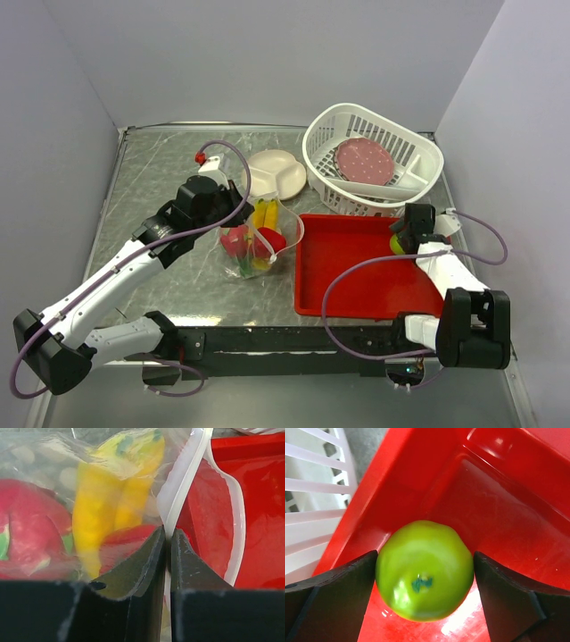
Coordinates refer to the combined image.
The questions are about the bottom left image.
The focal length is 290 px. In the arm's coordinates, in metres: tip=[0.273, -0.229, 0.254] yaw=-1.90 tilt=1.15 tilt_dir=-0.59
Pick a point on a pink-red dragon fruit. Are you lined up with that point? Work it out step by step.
Pink-red dragon fruit: pixel (9, 531)
Where the gripper would land if lowered vertically: (79, 546)
Gap right in the picture: about -0.075 m
Gap up in the picture: about 0.008 m
Picture right, in the arm's axes = (cos(yaw), sin(yaw)) = (cos(-1.90), sin(-1.90)) = (-0.323, -0.946)
Picture up, in the arm's axes = (-sin(yaw), cos(yaw)) = (0.946, -0.323)
Move = gap right * picture right + gap up * picture up = -0.075 * (-0.323, -0.946) + 0.008 * (0.946, -0.323) = (0.032, 0.068) m
Target = tip + move = (0.273, -0.229) + (0.032, 0.068) = (0.305, -0.161) m
Length of the move = sqrt(0.032^2 + 0.068^2) = 0.075 m
Lined up (within 0.02 m)? 0.075 >= 0.02, so no
